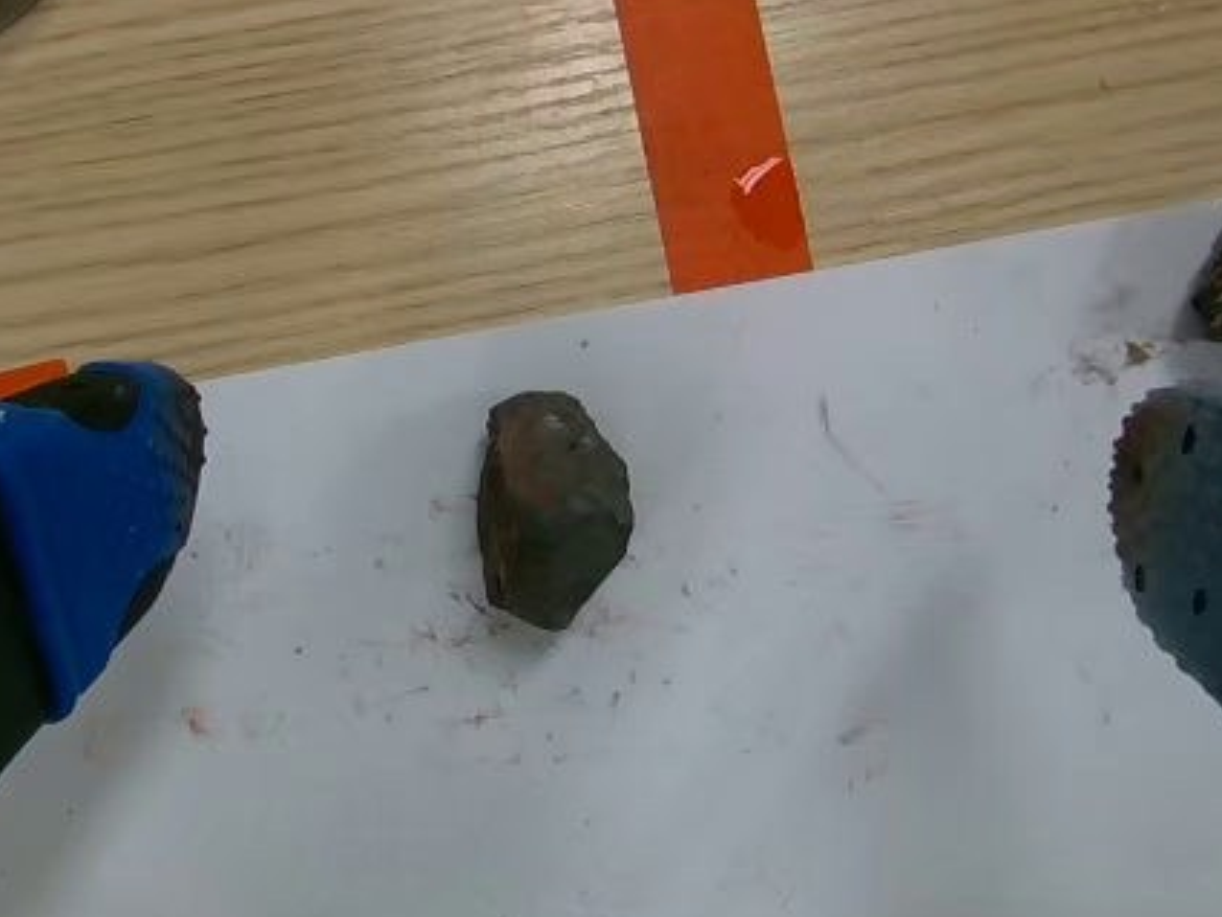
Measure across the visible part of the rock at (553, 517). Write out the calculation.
Actual size: about 3.0 cm
Endpoints: (553, 392), (553, 630)
Apparent size = 630 - 392 = 238 px
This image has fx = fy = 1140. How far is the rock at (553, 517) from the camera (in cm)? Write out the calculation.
Depth = focal length * actual size / apparent size = 1140 * 3.0 / 238 = 14.4 cm
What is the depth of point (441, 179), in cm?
15.7
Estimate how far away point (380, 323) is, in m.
0.155
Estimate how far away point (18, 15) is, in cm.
15.5
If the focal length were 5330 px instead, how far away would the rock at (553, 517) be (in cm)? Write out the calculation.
Depth = focal length * actual size / apparent size = 5330 * 3.0 / 238 = 67.2 cm
